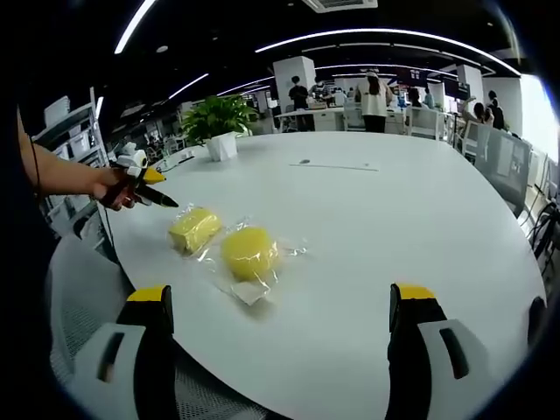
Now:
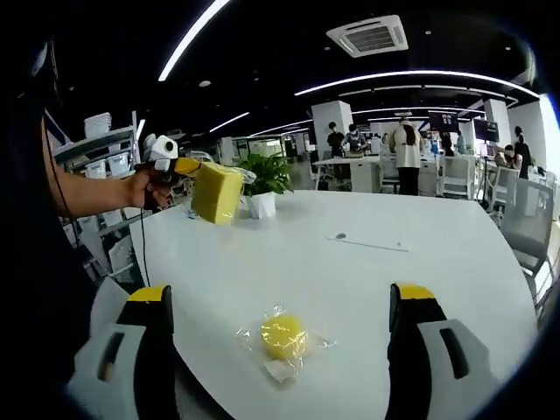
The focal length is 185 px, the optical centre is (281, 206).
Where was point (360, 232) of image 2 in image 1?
[325, 158]
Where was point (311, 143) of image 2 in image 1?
[273, 99]
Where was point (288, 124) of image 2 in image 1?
[249, 83]
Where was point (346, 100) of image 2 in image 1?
[309, 55]
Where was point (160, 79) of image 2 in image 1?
[116, 51]
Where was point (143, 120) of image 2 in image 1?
[101, 97]
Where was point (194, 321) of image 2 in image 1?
[156, 259]
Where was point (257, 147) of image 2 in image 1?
hidden
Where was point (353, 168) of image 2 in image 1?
[316, 118]
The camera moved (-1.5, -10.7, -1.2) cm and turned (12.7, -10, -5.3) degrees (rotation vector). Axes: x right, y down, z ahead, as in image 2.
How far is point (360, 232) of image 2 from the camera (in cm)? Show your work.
Same point in image 1: (325, 158)
Lens distortion: too large to triangulate
Estimated depth ≈ 62.3 cm
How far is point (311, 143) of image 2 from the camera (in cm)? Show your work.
Same point in image 1: (273, 99)
Lens distortion: too large to triangulate
Estimated depth ≈ 628.3 cm
